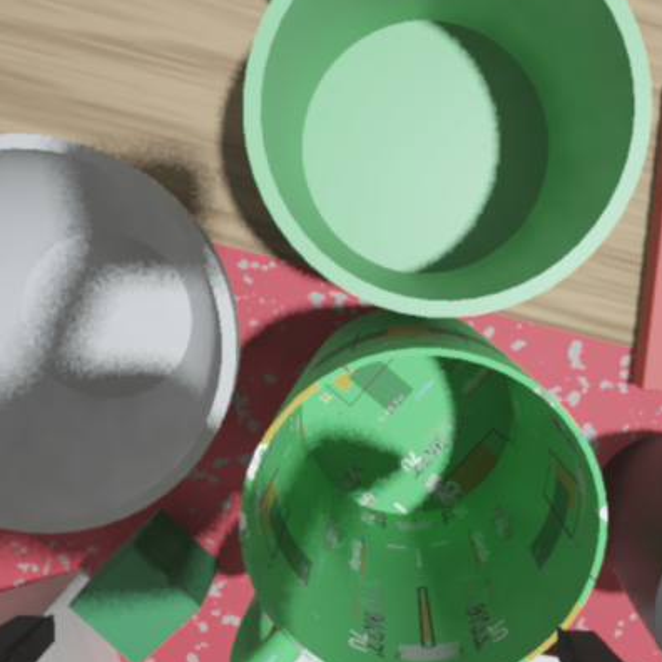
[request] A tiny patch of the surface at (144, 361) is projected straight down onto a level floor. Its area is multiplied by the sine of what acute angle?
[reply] About 90 degrees
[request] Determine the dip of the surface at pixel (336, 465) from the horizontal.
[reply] About 0 degrees
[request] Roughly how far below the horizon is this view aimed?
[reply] About 80 degrees
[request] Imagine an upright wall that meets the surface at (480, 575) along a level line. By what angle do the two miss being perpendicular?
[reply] About 89 degrees
